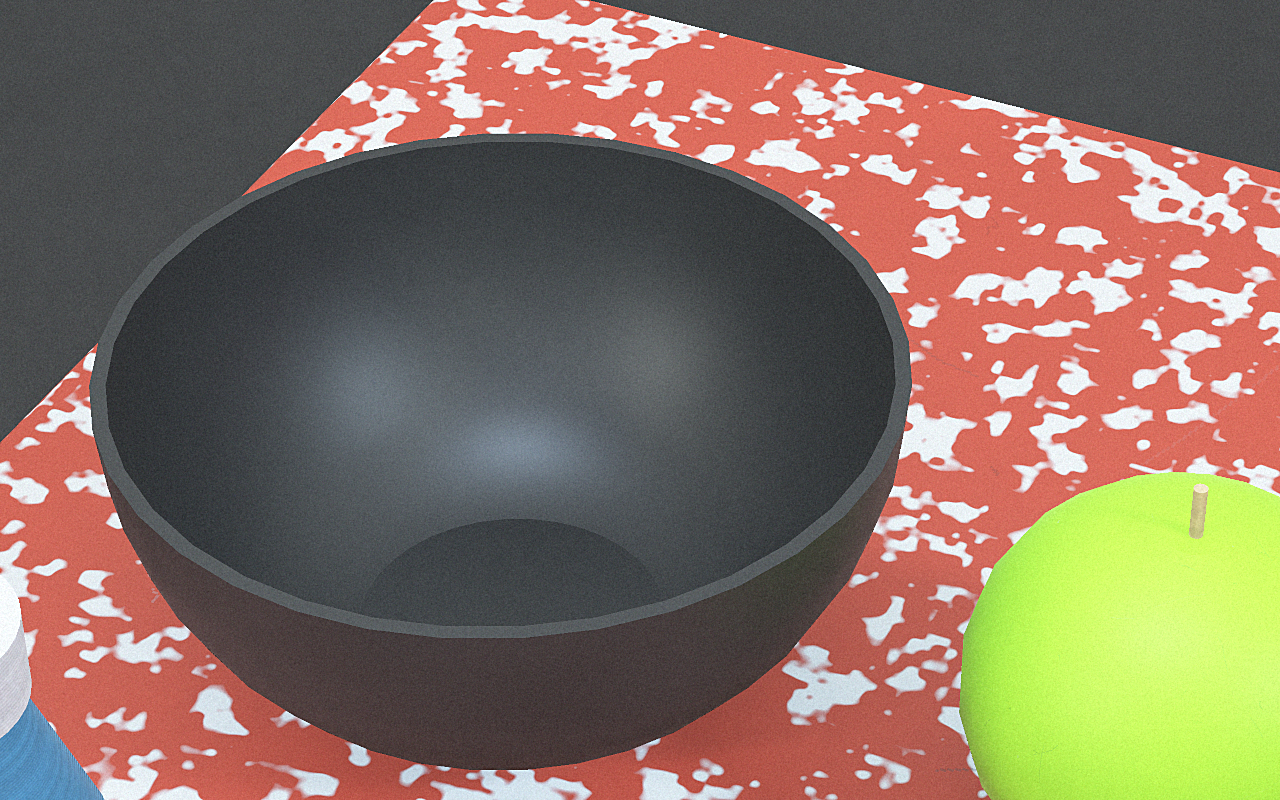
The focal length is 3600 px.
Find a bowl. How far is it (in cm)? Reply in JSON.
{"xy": [502, 440], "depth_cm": 73.4}
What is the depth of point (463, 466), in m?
0.73
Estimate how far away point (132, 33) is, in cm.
261.8
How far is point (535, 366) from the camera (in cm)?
73.5
